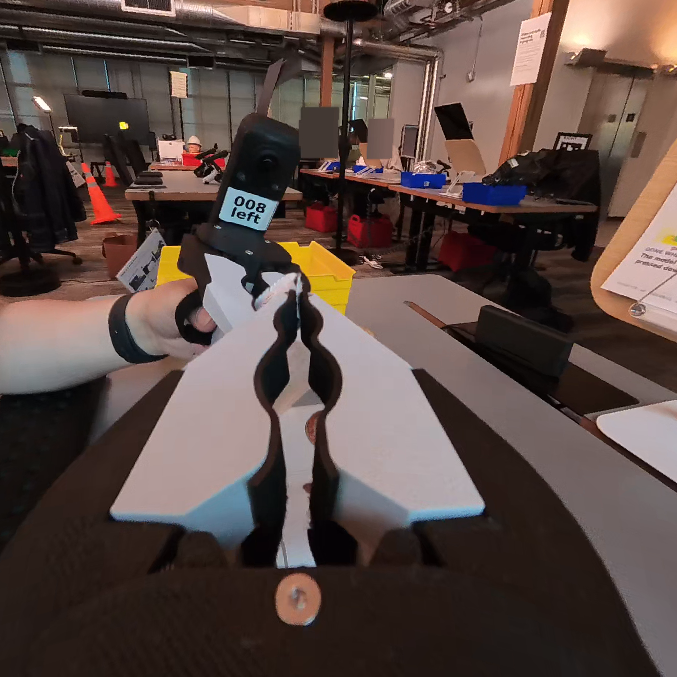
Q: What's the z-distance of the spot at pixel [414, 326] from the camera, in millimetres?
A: Measured from the camera, the spot at pixel [414, 326] is 671mm away.
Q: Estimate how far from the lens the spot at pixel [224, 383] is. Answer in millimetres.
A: The distance between the camera and the spot at pixel [224, 383] comes out to 89mm.
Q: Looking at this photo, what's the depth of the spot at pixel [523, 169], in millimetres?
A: The camera is separated from the spot at pixel [523, 169] by 2138mm.
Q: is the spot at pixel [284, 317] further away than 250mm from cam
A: No.
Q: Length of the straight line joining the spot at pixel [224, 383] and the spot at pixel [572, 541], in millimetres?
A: The distance from the spot at pixel [224, 383] to the spot at pixel [572, 541] is 70mm.
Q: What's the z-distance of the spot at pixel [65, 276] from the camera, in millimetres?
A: The distance from the camera to the spot at pixel [65, 276] is 2823mm.
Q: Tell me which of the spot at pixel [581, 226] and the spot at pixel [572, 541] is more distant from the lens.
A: Of the spot at pixel [581, 226] and the spot at pixel [572, 541], the more distant from the viewpoint is the spot at pixel [581, 226].
